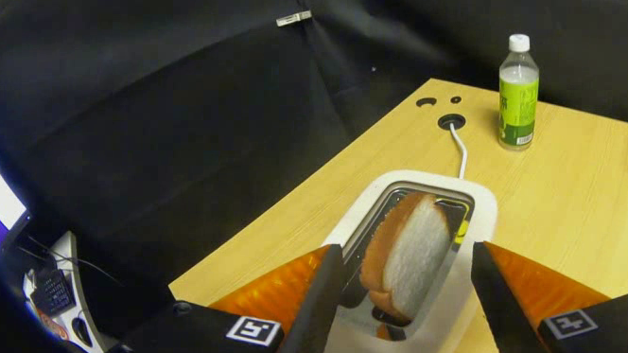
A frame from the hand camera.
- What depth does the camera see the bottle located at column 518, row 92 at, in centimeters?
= 34.9
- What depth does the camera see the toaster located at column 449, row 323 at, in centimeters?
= 15.2
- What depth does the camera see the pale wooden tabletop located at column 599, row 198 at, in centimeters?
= 28.9
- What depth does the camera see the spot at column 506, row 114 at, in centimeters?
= 39.1
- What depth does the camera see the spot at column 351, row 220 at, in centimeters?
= 24.8
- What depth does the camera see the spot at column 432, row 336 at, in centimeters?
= 15.2
